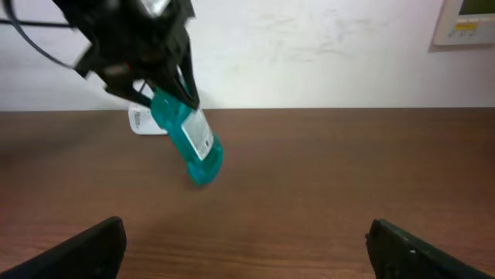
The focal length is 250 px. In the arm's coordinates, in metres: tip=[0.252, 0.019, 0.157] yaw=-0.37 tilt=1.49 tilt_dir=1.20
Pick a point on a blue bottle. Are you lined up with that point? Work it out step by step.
Blue bottle: at (186, 136)
Where the gripper would land if lowered straight down: below the image
Error right in the image ≈ -0.073 m
Error up in the image ≈ 0.191 m
Image right, in the arm's axes = (cos(yaw), sin(yaw)) = (cos(-0.37), sin(-0.37)) = (0.932, -0.362)
Image up, in the arm's axes = (-sin(yaw), cos(yaw)) = (0.362, 0.932)
Move = error right · image right + error up · image up = -0.073 · (0.932, -0.362) + 0.191 · (0.362, 0.932) = (0.001, 0.204) m
Target = tip + move = (0.252, 0.019) + (0.001, 0.204) = (0.253, 0.223) m
Distance to move = √(0.001² + 0.204²) = 0.204 m
Lined up (within 0.02 m)? 0.204 ≥ 0.02, so no
